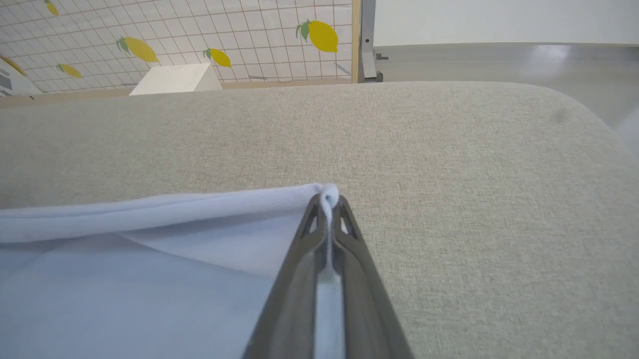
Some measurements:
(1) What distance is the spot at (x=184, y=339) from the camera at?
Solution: 14.9 centimeters
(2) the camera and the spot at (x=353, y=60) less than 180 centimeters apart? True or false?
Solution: true
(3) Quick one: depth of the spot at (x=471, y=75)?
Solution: 87.7 centimeters
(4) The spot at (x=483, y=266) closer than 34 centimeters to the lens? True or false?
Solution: true
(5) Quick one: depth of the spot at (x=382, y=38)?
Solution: 86.3 centimeters
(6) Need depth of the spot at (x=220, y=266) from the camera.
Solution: 17.1 centimeters
